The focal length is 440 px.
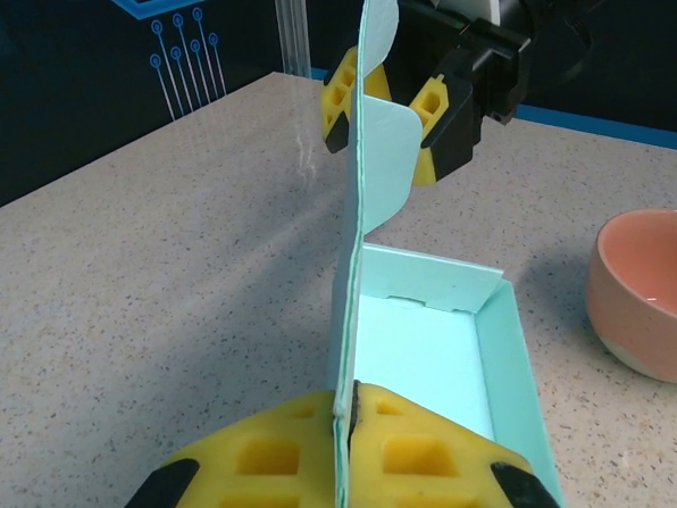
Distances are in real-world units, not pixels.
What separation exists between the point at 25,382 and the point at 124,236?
0.554ft

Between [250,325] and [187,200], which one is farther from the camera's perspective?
[187,200]

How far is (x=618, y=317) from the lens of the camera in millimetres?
269

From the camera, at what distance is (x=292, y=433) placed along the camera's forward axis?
71 mm

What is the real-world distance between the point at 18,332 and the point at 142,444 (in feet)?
0.543

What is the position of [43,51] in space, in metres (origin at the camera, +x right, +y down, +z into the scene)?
(-0.331, -0.227, 0.489)

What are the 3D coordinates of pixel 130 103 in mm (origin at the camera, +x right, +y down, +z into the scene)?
(-283, -203, 593)

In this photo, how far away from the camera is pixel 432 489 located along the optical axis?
0.057 m

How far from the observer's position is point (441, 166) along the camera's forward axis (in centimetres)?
24.9

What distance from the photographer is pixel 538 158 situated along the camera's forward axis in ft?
1.705

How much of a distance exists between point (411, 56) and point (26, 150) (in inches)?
18.47

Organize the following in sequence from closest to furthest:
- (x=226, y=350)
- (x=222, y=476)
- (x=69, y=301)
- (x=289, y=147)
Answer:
(x=222, y=476), (x=226, y=350), (x=69, y=301), (x=289, y=147)

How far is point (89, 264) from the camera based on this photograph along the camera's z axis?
0.416 m

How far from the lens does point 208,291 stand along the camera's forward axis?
0.380 metres

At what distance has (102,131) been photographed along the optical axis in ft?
1.884

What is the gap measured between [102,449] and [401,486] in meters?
0.286

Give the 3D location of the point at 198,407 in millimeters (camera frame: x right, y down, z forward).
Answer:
(-95, 103, 297)

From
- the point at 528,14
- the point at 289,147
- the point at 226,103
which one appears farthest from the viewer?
the point at 226,103

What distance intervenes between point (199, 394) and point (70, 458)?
8.4cm

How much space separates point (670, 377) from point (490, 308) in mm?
115

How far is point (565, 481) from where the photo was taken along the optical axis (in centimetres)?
25.0

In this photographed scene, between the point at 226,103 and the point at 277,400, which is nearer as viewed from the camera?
the point at 277,400

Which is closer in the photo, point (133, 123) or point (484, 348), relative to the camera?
point (484, 348)
